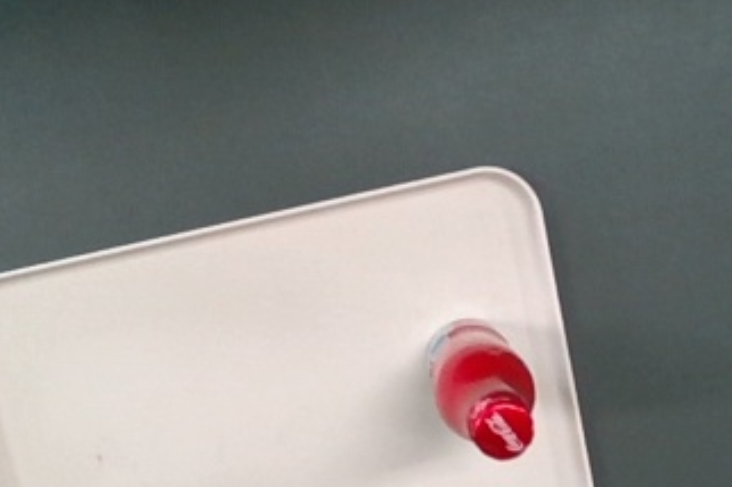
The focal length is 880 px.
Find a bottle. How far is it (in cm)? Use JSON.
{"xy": [480, 378], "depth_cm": 40.6}
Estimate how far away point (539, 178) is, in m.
0.542
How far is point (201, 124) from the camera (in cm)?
53.9
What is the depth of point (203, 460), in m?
0.567
